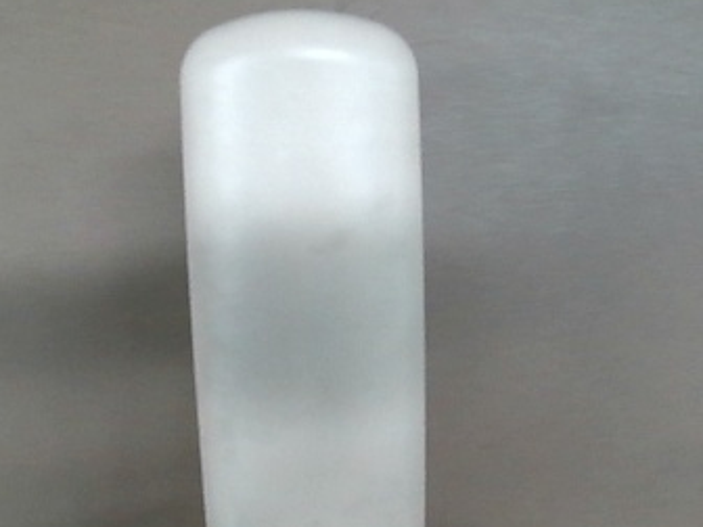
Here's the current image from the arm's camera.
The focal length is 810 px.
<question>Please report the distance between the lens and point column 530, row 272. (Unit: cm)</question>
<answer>It's roughly 21.6 centimetres from the lens.</answer>
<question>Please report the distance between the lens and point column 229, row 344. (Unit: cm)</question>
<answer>It's roughly 13.5 centimetres from the lens.</answer>
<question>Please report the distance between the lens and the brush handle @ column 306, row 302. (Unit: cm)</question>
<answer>It's roughly 13.1 centimetres from the lens.</answer>
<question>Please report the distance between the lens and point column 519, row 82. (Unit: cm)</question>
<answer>It's roughly 21.3 centimetres from the lens.</answer>
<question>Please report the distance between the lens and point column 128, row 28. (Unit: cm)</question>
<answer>It's roughly 21.6 centimetres from the lens.</answer>
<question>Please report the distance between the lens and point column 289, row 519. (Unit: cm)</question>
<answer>It's roughly 13.3 centimetres from the lens.</answer>
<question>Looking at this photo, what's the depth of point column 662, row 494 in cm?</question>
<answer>21.9 centimetres, roughly.</answer>
